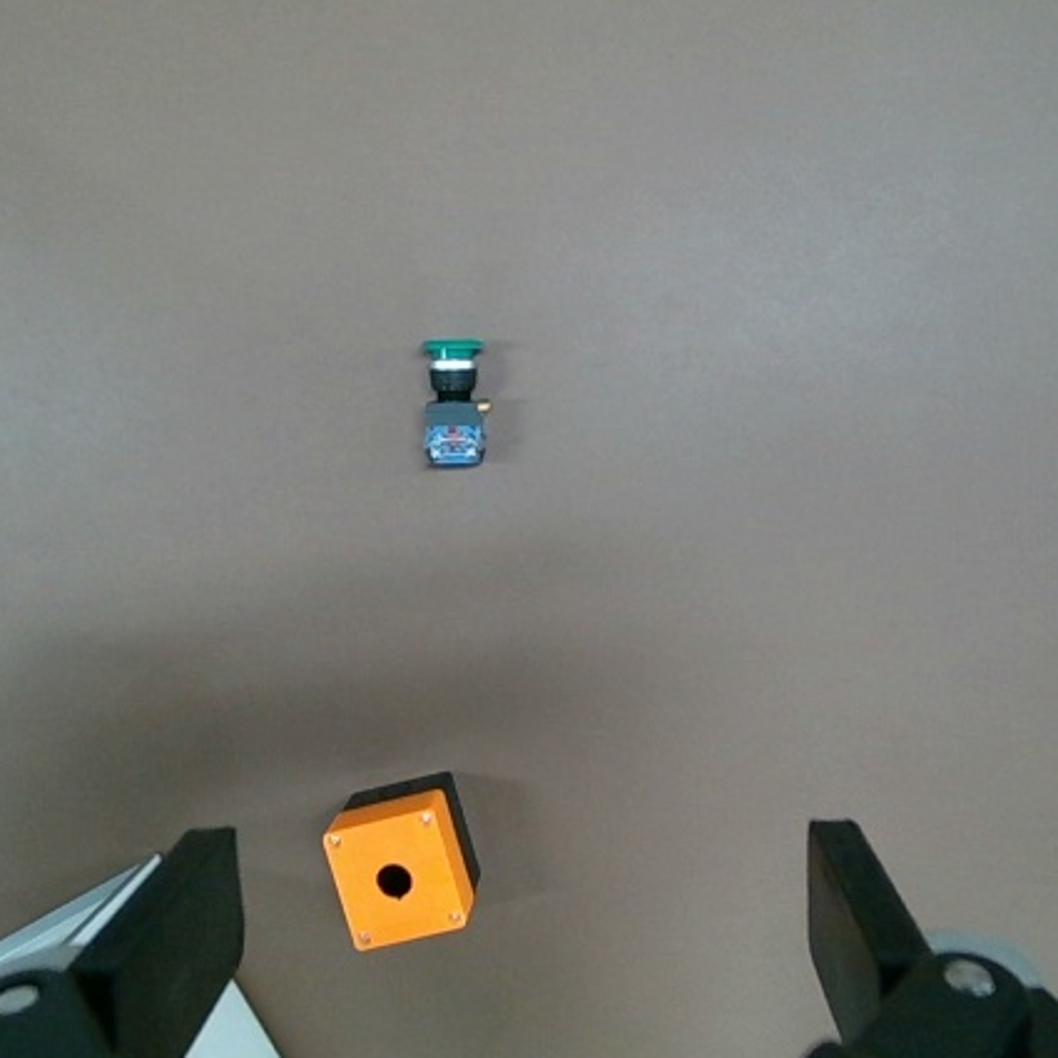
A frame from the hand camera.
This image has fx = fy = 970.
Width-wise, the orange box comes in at 3.3 in.
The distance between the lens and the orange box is 23.1 in.
